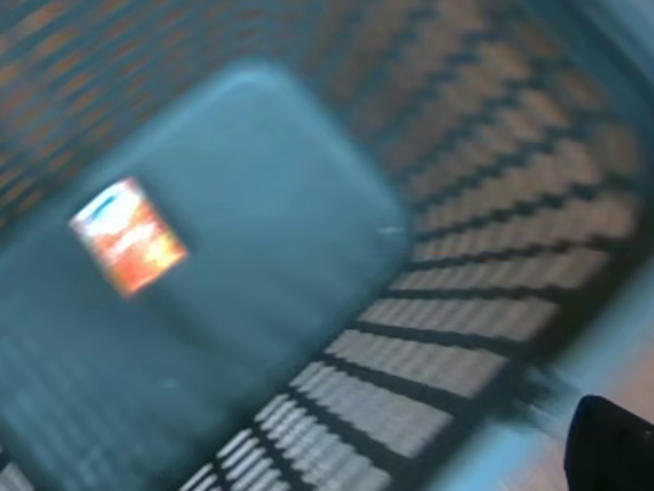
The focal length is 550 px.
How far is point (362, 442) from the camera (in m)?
0.26
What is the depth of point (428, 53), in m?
0.33
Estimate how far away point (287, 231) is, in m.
0.46
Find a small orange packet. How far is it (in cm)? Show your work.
Position in the image: (126, 237)
Edge pixels: (96, 195), (157, 277)
Apparent span = √((157 - 96)² + (277 - 195)²) = 102 px
True span ≈ 8.0 cm
Distance from the camera = focal length × true span / apparent span = 550 × 8.0 / 102 = 43.1 cm
